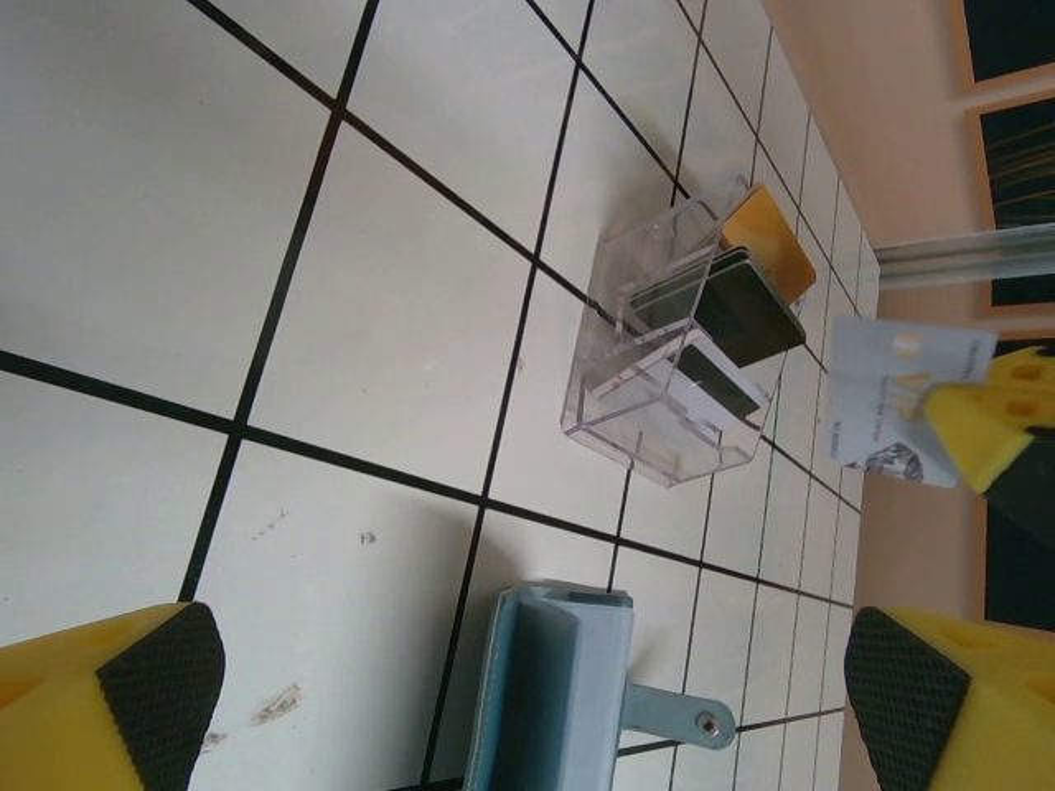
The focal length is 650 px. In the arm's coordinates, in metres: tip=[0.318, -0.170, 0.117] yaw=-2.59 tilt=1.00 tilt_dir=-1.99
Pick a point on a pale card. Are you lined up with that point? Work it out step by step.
Pale card: at (899, 404)
Spot straight below the gripper: (186, 544)
Gap right in the image ≈ 0.224 m
Gap up in the image ≈ 0.038 m
Image right, in the arm's axes = (cos(yaw), sin(yaw)) = (cos(-2.59), sin(-2.59)) = (-0.852, -0.524)
Image up, in the arm's axes = (-sin(yaw), cos(yaw)) = (0.524, -0.852)
Move = gap right · image right + gap up · image up = 0.224 · (-0.852, -0.524) + 0.038 · (0.524, -0.852) = (-0.171, -0.150) m
Target = tip + move = (0.318, -0.170) + (-0.171, -0.150) = (0.147, -0.320) m
Distance to move = √((-0.171)² + (-0.150)²) = 0.227 m
Lined up (within 0.02 m)? 0.227 ≥ 0.02, so no
